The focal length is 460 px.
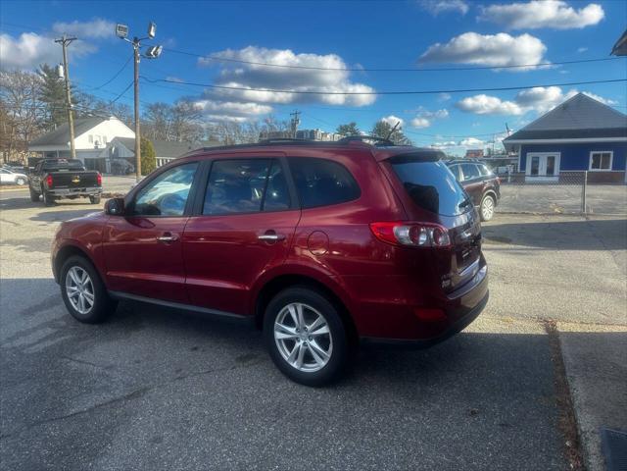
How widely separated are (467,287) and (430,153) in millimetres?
1154

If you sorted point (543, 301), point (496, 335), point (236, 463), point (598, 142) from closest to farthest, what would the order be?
1. point (236, 463)
2. point (496, 335)
3. point (543, 301)
4. point (598, 142)

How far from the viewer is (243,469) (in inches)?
102

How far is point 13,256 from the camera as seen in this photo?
864 cm

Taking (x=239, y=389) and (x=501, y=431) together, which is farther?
(x=239, y=389)

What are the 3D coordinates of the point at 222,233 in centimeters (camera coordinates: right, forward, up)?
(-74, 371, 2)

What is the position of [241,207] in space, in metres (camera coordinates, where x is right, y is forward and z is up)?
(-0.59, 3.74, 0.23)

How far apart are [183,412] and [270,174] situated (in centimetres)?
187

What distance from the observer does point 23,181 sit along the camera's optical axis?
38.9 m

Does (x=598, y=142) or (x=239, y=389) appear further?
(x=598, y=142)

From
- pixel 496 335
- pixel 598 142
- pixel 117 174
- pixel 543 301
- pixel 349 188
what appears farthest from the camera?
pixel 117 174

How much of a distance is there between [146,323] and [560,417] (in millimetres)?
3947

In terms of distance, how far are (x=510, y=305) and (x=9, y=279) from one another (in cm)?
711

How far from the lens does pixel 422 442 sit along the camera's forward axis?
9.19 feet

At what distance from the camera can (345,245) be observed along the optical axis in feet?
10.3

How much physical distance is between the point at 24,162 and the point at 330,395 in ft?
274

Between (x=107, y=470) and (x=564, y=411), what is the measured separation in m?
2.90

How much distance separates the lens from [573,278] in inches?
251

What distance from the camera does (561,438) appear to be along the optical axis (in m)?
2.79

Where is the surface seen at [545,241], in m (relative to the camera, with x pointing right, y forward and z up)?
(4.68, 9.23, -0.13)

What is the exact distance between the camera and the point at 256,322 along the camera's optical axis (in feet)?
12.3

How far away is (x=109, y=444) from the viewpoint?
2.85 m

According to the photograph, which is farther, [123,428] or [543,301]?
[543,301]
